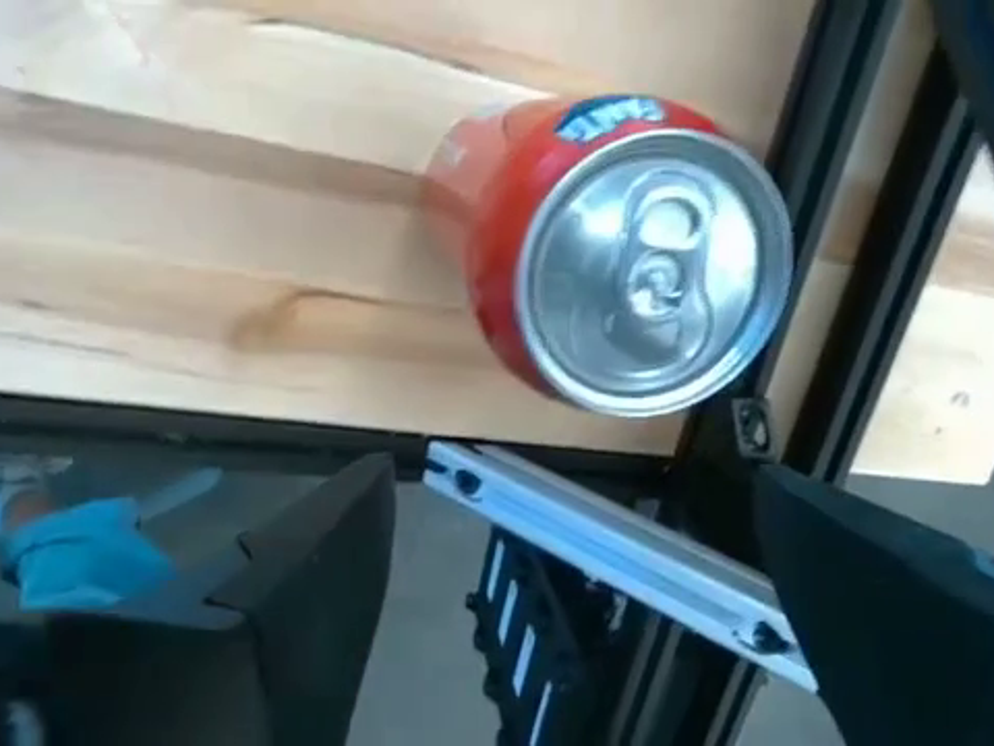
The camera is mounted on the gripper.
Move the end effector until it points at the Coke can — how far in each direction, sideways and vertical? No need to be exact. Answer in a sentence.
In the wrist camera view, aligning the jaws with the Coke can takes a move of 0 cm right and 4 cm up.

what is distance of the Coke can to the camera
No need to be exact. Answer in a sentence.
Measured from the camera, the Coke can is 12 cm away.

